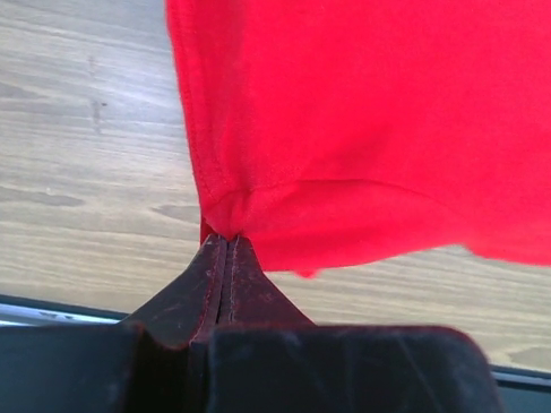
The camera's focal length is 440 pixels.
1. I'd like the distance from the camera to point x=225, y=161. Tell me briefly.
Roughly 24 centimetres.
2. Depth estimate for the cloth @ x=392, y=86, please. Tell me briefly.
Maybe 25 centimetres.
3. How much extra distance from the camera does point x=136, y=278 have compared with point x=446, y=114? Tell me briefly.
by 8 centimetres
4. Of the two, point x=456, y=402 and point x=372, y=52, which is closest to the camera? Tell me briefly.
It's point x=456, y=402.
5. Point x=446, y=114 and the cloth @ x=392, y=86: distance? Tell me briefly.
4 centimetres
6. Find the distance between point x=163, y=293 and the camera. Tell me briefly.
It's roughly 9 centimetres from the lens.
